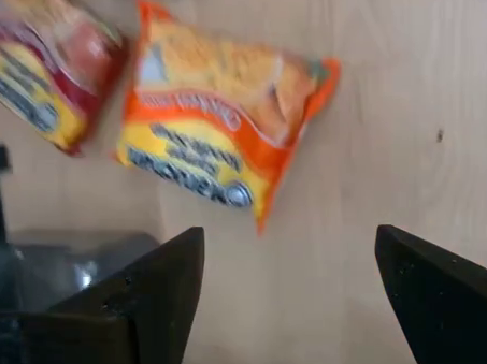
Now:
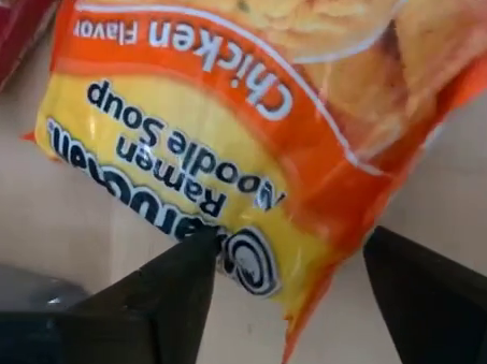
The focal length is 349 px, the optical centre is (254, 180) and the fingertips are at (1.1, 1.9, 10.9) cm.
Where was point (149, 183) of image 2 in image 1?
[182, 167]
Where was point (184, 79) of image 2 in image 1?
[194, 117]
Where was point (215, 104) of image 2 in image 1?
[210, 127]
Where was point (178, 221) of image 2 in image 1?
[197, 181]
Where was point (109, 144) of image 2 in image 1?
[163, 152]
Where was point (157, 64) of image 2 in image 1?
[181, 112]
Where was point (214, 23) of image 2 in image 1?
[203, 92]
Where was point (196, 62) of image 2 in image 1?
[198, 109]
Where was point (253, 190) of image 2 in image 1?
[231, 163]
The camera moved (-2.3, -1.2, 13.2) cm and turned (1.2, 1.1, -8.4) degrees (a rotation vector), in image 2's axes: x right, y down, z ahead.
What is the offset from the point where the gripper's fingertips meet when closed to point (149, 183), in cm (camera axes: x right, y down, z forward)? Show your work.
In image 1: (182, 167)
Lens distortion: small, but the shift is too small to rely on once the turn is undone
Estimated depth ≈ 10.0 cm
Right of the camera = (x - centre x) * depth / focal length = (149 - 254) * 10.0 / 349 = -3.0 cm
Down from the camera = (y - centre y) * depth / focal length = (183 - 180) * 10.0 / 349 = 0.1 cm
From the fingertips = (right, down, depth) - fingertips = (-3.0, 0.1, 10.0) - (1.1, 1.9, 10.9) = (-4.1, -1.8, -0.9) cm
Is that point where the fingertips would close? no
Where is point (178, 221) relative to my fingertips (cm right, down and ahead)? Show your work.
In image 1: (197, 181)
Lens distortion: small
Corrected for the turn = (197, 181) rotated by (-1.2, -1.1, 8.4) degrees = (190, 179)
Shift in y = 179 - 221 = -42 px
Pixels from centre = 179 - 180 = -1 px
Depth = (focal length * move down - pixels from centre * move ahead) / shift = (349 * (-1.2) - (-1) * 13.2) / (-42) = (-418.8 - (-13.2)) / (-42) = -405.6 / (-42) = 9.7 cm
Right of the camera = (x - centre x) * depth / focal length = (178 - 254) * 9.7 / 349 = -2.1 cm
Down from the camera = (y - centre y) * depth / focal length = (221 - 180) * 9.7 / 349 = 1.1 cm
From the fingertips = (right, down, depth) - fingertips = (-2.1, 1.1, 9.7) - (1.1, 1.9, 10.9) = (-3.2, -0.8, -1.2) cm
Is that point where the fingertips would close? maybe
